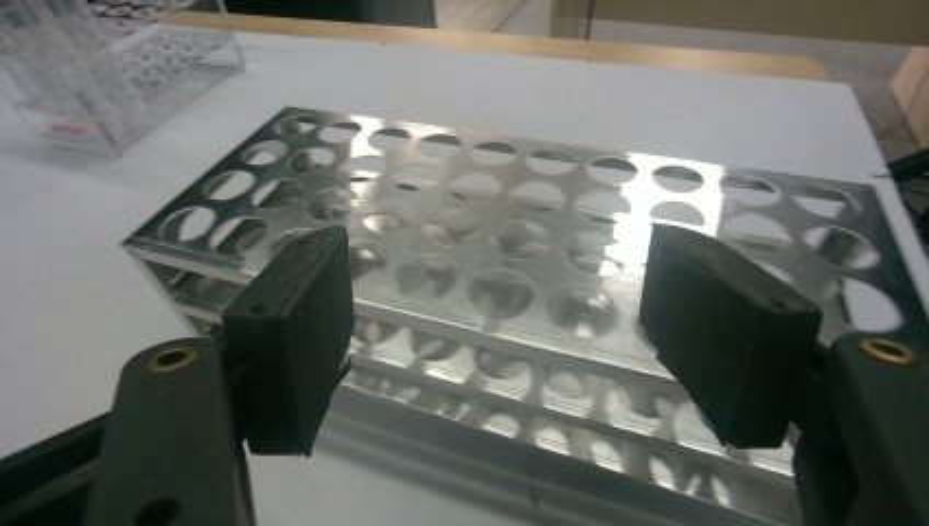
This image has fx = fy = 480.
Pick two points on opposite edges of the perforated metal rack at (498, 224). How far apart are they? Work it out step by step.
Real span ≈ 11.1 cm
Edges: (480, 426), (569, 148)
Span in the image = √((569 − 480)² + (426 − 148)²) = 292 px
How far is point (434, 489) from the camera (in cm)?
17.4
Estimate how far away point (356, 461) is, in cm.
18.2
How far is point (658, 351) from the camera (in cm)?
9.6
